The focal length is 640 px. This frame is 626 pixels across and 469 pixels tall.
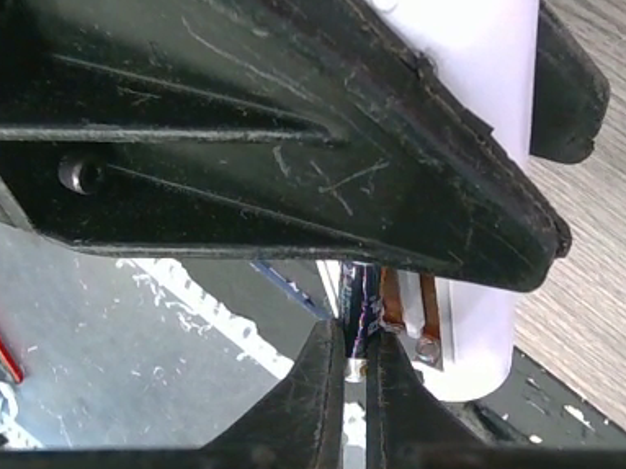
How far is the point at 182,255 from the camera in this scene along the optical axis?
0.335 feet

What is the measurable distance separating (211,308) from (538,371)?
0.183 metres

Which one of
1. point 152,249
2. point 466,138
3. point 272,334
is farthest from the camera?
point 272,334

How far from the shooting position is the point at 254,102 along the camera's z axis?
84 millimetres

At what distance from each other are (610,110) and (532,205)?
140 millimetres

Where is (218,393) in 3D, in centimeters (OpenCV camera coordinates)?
(-5.9, 10.0, 40.7)

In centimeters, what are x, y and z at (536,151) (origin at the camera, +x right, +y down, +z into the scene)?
(3.8, -1.4, 10.7)

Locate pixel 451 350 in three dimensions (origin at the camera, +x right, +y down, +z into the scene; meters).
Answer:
(0.027, 0.022, 0.121)

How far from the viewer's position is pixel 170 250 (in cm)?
10.2

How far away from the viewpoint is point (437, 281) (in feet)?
0.373

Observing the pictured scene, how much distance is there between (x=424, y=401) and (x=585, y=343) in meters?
0.178

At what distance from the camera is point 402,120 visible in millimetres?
75

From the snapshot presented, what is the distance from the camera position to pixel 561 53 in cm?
9.4

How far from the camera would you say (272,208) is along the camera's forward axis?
3.94 inches

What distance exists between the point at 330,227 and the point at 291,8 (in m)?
0.037

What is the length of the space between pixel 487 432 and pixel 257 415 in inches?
9.19

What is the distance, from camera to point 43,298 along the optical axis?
0.465 m

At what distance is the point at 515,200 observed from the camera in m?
0.081

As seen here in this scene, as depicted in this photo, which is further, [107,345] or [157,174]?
[107,345]

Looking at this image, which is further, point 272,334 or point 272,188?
point 272,334

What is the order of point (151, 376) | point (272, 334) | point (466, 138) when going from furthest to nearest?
point (151, 376) → point (272, 334) → point (466, 138)

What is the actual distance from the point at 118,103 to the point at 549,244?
6.0 cm

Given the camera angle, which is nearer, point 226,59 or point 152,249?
point 226,59
